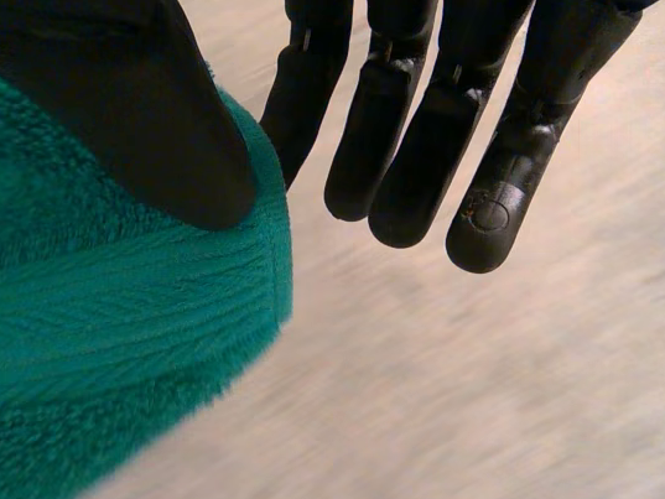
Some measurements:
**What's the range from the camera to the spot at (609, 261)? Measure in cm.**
about 59.8 centimeters

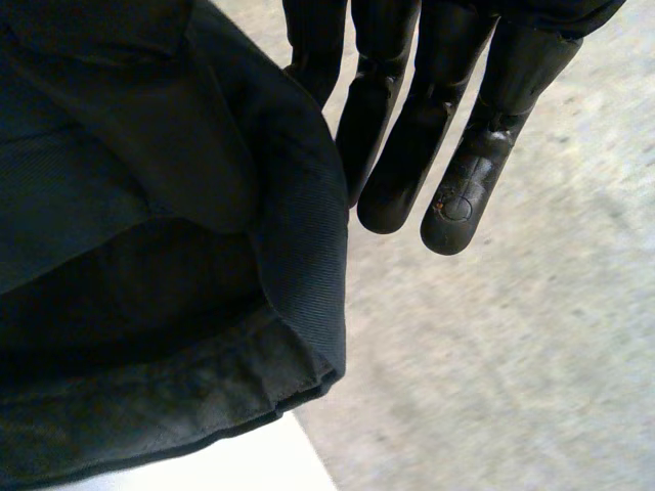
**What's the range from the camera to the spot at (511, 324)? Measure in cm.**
about 58.2 centimeters

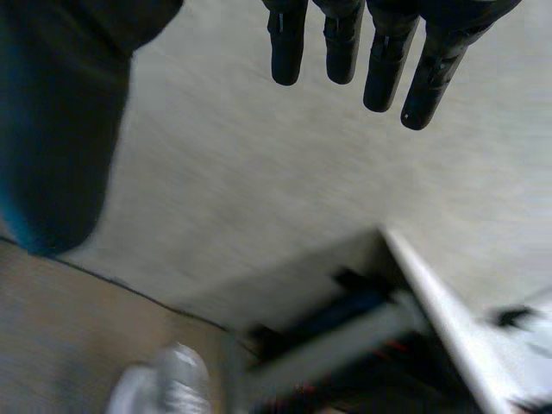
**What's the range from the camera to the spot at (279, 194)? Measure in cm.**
about 97.4 centimeters

